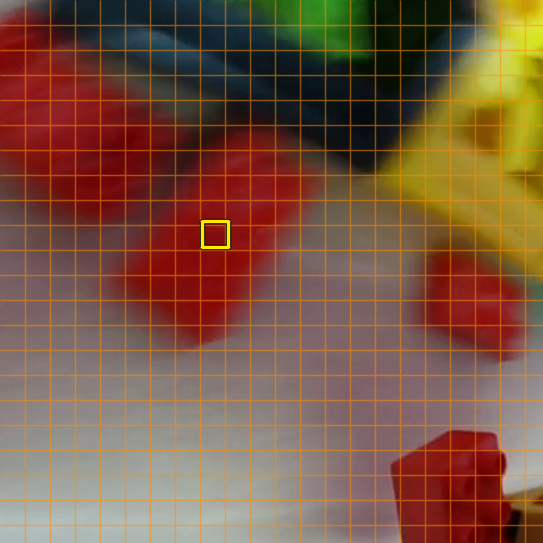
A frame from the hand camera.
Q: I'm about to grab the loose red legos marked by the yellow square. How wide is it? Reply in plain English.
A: Best guess: 3.2 cm.
